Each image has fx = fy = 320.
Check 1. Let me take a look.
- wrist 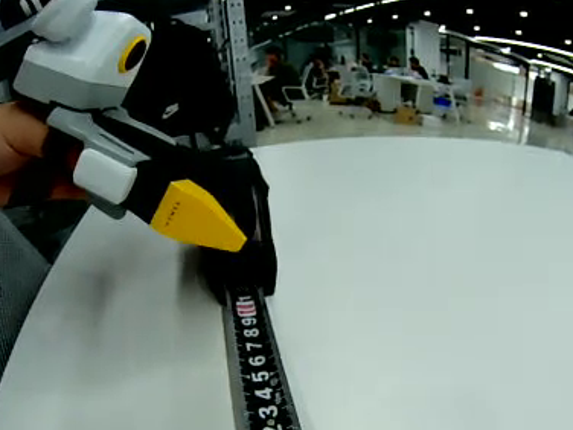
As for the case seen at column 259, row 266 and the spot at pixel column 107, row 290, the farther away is the spot at pixel column 107, row 290.
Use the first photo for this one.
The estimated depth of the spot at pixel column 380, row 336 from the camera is 17 cm.
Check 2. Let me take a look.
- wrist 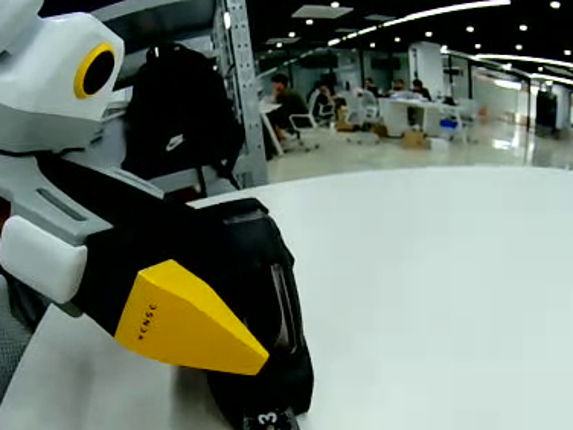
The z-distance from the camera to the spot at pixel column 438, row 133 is 428 cm.
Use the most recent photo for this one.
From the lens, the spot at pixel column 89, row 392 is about 15 cm away.
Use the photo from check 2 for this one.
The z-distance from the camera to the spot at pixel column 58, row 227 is 8 cm.
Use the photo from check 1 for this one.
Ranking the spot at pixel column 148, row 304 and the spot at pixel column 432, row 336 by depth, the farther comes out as the spot at pixel column 148, row 304.
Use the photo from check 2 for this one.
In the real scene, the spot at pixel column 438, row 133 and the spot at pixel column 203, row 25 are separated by 404 cm, point to point.
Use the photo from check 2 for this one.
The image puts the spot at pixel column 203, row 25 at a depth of 115 cm.
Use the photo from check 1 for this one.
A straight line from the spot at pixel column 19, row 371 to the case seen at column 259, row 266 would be 20 cm long.
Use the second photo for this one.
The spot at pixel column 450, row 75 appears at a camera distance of 488 cm.
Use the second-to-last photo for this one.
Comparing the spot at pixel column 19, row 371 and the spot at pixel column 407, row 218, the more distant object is the spot at pixel column 407, row 218.
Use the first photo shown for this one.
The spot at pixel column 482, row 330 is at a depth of 16 cm.
